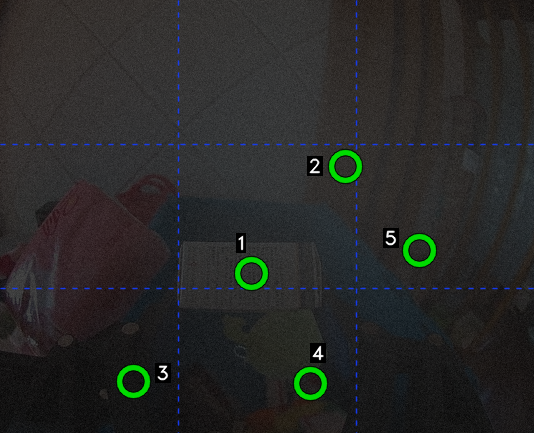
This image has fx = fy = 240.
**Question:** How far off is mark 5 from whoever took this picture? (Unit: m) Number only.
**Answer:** 0.863

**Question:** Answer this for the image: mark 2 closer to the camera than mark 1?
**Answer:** No

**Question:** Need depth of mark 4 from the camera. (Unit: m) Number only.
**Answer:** 0.414

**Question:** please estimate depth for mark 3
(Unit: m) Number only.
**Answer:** 0.045

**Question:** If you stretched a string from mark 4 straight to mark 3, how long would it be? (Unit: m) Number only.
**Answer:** 0.501

